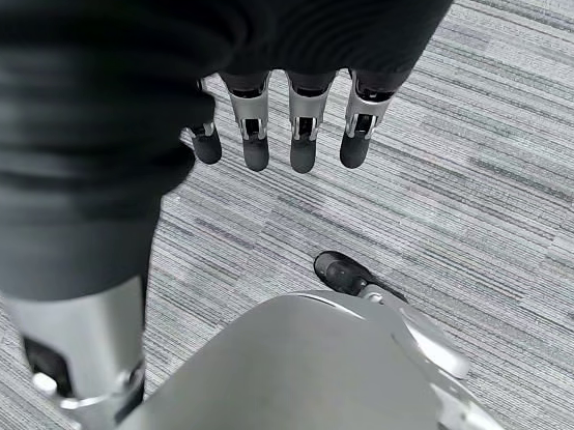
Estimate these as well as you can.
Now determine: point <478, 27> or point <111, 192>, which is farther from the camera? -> point <478, 27>
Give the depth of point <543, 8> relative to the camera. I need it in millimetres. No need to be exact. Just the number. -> 559
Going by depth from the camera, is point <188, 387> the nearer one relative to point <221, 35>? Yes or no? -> No
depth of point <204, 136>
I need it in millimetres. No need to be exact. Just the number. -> 161
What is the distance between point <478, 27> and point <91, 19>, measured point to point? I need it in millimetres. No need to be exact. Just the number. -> 704
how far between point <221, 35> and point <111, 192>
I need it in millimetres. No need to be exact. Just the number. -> 35
